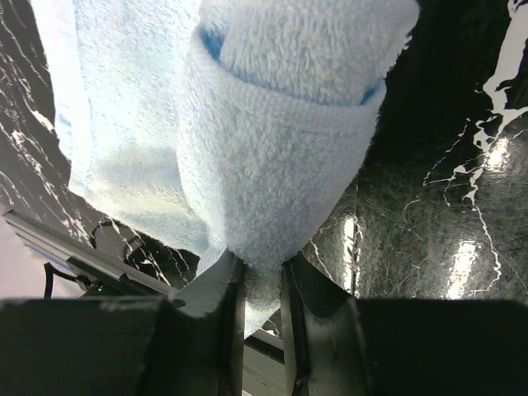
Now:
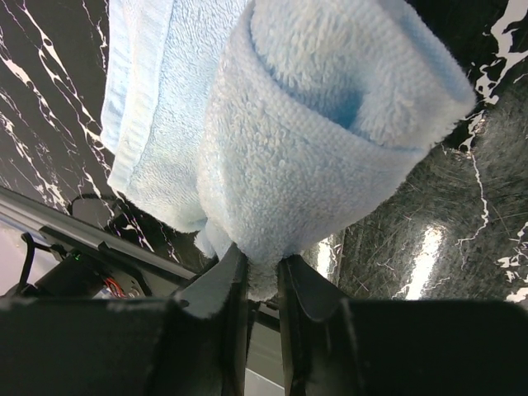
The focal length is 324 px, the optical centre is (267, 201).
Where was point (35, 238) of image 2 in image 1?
[63, 267]
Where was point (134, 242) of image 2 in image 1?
[151, 275]
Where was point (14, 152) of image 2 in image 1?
[42, 190]
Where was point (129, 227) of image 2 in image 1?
[146, 261]
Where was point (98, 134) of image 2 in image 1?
hidden
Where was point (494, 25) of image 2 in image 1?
[485, 83]
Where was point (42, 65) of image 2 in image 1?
hidden
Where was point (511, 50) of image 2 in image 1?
[505, 106]
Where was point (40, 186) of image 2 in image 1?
[66, 221]
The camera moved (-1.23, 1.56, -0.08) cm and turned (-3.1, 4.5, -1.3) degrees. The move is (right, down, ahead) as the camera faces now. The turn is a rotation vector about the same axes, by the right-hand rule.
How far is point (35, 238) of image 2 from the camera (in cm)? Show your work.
In image 1: (63, 267)
Lens distortion: small
Without the rotation = (63, 267) rotated by (3.1, -4.5, 1.3) degrees = (26, 247)
Shift in x = 26 - 35 = -9 px, too small to triangulate
Depth ≈ 52.7 cm
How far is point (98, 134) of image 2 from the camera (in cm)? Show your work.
In image 1: hidden, so can't triangulate
Depth ≈ 24.9 cm
